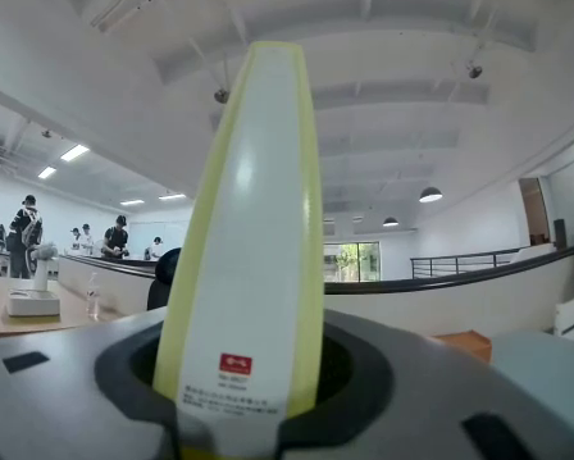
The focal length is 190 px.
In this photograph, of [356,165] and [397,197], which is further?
[397,197]

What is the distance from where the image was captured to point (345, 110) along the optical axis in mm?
3015

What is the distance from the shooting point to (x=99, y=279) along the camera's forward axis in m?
0.866

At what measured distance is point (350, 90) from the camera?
8.731 feet

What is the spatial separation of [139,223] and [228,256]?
6718mm

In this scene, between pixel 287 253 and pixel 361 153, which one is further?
pixel 361 153

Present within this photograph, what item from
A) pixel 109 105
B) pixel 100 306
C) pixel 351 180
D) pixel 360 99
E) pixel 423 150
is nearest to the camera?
pixel 100 306

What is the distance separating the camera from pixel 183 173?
287.6 cm

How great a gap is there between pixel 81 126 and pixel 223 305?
2.596m

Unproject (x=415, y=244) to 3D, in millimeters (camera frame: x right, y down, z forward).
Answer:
(4213, 520, 5991)

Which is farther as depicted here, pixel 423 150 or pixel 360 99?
pixel 423 150

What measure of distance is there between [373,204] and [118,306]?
21.486 feet

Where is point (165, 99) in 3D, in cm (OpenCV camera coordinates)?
(-176.7, -198.0, 214.6)

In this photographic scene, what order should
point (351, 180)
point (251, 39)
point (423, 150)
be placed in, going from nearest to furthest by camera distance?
point (251, 39) → point (423, 150) → point (351, 180)

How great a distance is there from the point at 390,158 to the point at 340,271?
3560mm

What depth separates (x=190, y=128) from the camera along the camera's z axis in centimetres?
280.3

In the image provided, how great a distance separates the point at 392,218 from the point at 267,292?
6732mm

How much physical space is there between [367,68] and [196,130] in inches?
117.22

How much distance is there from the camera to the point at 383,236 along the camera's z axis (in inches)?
246.77

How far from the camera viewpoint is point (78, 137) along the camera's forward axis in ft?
3.780

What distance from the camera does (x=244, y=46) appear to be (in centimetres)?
168.1

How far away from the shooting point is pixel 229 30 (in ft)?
4.795

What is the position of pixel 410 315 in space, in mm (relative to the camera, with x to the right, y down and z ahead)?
(445, 306, 634)
